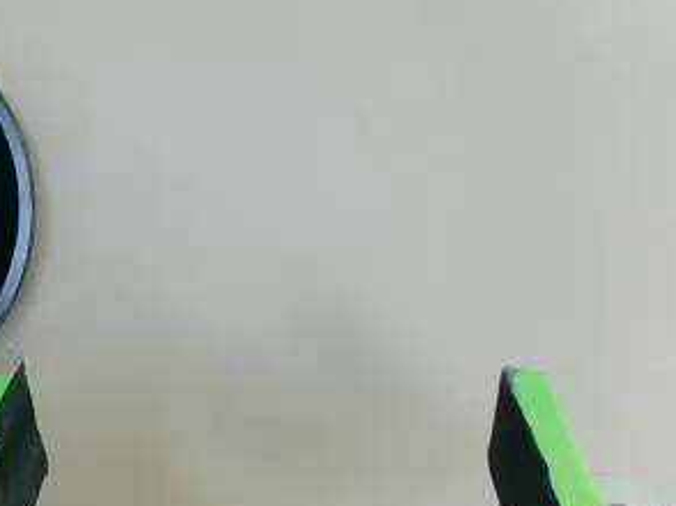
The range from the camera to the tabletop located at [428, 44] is 27 centimeters.
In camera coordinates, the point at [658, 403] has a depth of 28 centimeters.
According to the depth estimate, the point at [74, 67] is 24 centimeters from the camera.
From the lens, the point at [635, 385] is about 28 centimeters away.
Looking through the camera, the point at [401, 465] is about 26 centimeters away.
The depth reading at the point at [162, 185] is 24 centimeters.
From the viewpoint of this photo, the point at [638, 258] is 28 centimeters away.
